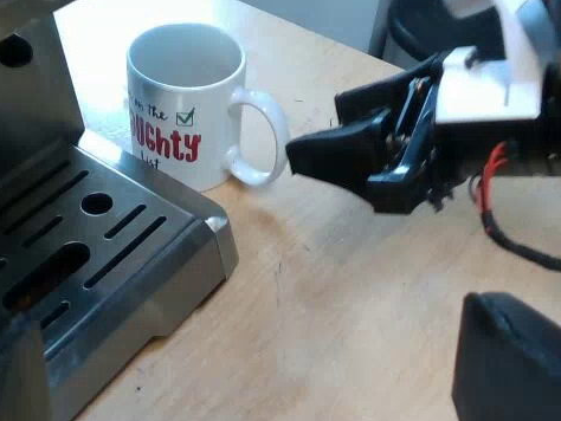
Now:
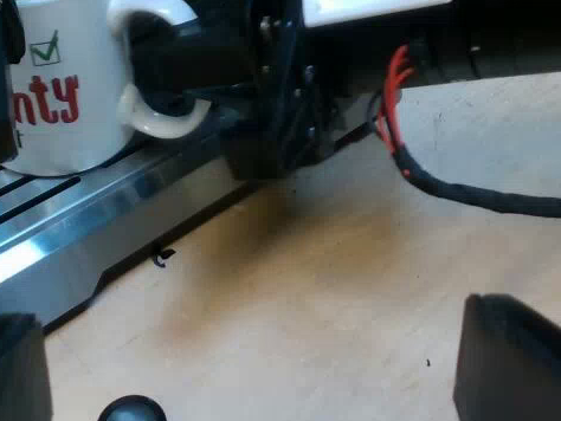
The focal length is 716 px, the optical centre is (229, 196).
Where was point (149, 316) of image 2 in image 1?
out of view
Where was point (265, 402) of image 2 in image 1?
out of view
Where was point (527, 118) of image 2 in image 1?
[362, 257]
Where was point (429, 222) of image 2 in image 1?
[277, 404]
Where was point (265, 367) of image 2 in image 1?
out of view
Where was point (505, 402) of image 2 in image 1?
on the gripper
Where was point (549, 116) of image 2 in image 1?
[383, 251]
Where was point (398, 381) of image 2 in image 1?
out of view
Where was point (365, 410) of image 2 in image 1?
out of view
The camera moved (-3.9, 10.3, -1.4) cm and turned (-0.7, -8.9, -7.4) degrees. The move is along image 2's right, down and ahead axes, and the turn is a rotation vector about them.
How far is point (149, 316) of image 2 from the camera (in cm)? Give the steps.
Match in image 1: out of view, so can't triangulate
Depth by eye ≈ 35.8 cm
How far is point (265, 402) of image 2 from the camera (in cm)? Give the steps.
Match in image 1: out of view, so can't triangulate
Depth by eye ≈ 32.8 cm
